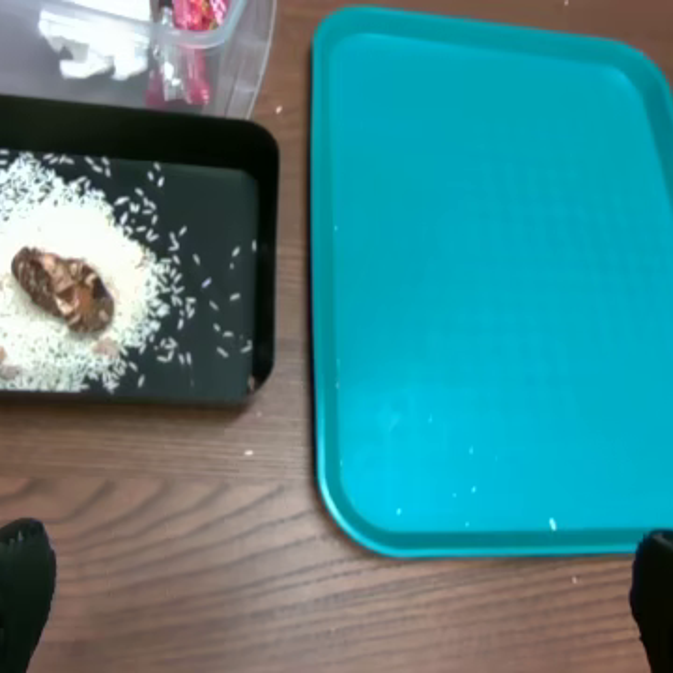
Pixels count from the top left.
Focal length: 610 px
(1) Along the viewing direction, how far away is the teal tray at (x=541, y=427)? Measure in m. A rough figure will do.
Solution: 0.39 meters.
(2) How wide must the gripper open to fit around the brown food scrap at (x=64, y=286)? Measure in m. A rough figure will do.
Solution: 0.04 meters.
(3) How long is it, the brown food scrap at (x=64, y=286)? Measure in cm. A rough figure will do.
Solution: 6 centimeters.
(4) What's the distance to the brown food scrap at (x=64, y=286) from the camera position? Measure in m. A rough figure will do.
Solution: 0.34 meters.
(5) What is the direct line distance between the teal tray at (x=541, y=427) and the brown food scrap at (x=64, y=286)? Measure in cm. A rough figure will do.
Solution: 30 centimeters.
